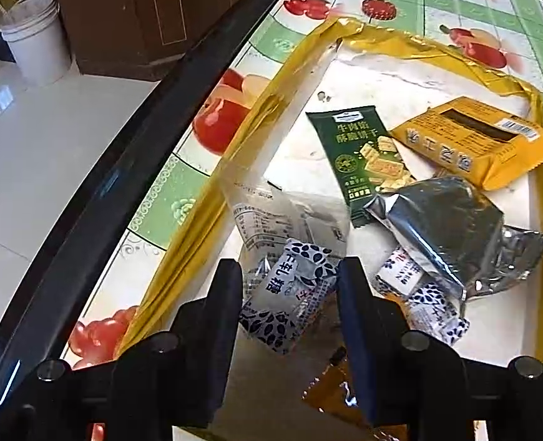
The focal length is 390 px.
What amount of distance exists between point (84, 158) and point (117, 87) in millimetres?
408

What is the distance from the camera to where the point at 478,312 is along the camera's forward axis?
18.8 cm

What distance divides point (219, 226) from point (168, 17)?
1402 millimetres

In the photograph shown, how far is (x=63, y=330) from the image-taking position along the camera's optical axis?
0.587ft

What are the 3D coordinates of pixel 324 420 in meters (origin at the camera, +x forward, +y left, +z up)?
(0.155, -0.022, -0.090)

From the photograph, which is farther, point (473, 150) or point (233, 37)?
point (233, 37)

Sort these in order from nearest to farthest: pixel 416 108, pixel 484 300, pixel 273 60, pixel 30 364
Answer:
pixel 30 364 → pixel 484 300 → pixel 416 108 → pixel 273 60

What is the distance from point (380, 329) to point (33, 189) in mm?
1421

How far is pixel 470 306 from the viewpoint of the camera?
0.624ft

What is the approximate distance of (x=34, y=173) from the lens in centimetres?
123.5

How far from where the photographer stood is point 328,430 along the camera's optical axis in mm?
152

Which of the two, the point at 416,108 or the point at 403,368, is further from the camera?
the point at 416,108

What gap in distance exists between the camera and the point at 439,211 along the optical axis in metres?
0.182

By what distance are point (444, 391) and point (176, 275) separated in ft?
0.428

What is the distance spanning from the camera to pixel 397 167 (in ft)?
0.767

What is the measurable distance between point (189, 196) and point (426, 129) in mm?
157

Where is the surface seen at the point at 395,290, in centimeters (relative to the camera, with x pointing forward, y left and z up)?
(18.6, -6.2, -3.6)

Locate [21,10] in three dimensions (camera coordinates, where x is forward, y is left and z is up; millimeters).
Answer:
(1314, 1190, 921)

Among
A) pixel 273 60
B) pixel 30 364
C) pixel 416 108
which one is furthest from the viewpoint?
pixel 273 60

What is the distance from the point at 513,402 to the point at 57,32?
187.0cm

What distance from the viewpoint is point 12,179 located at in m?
1.221

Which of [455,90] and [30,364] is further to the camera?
[455,90]

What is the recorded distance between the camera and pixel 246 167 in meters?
0.214
